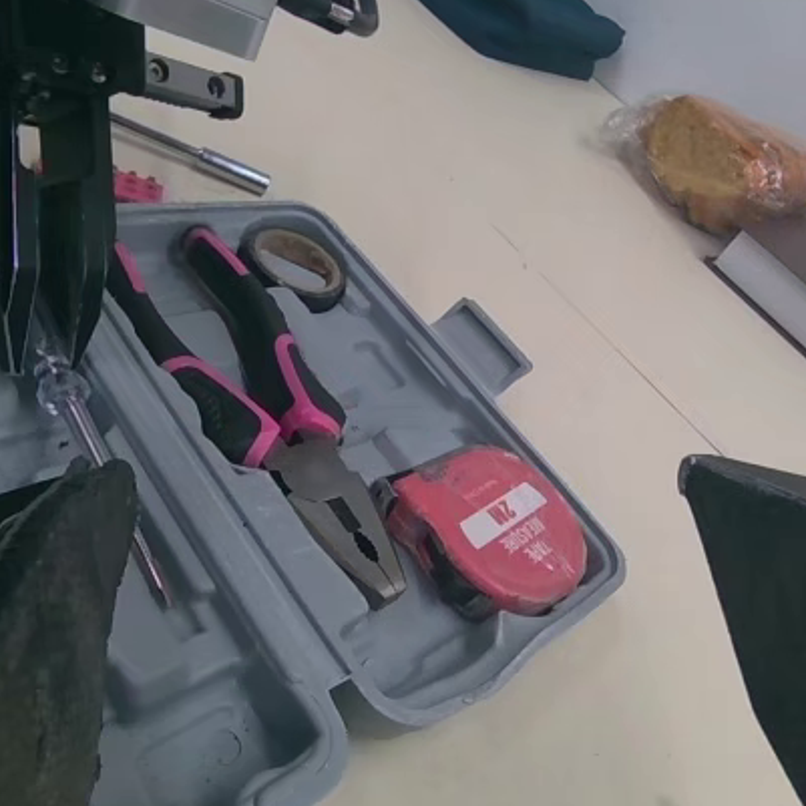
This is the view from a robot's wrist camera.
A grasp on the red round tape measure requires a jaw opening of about 0.057 m.
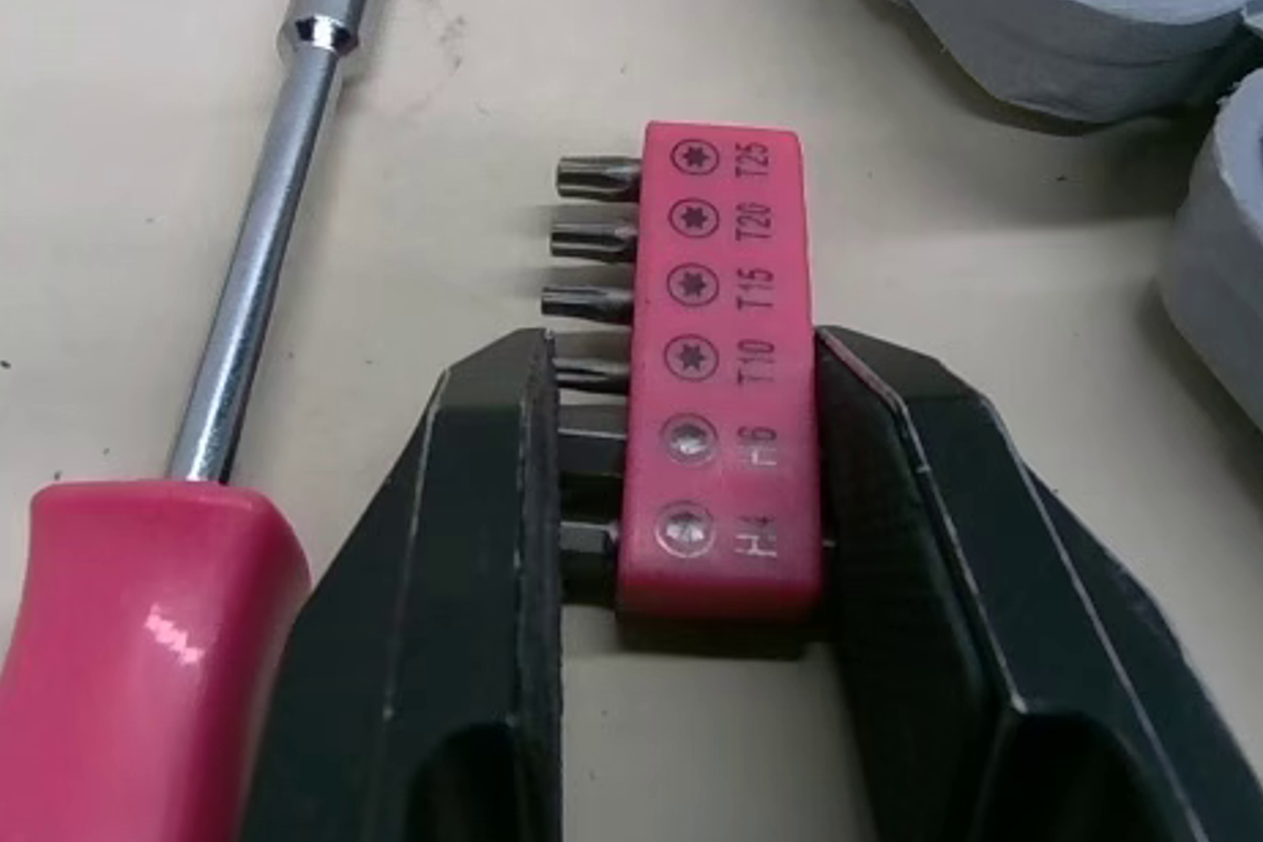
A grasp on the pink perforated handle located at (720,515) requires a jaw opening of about 0.015 m.
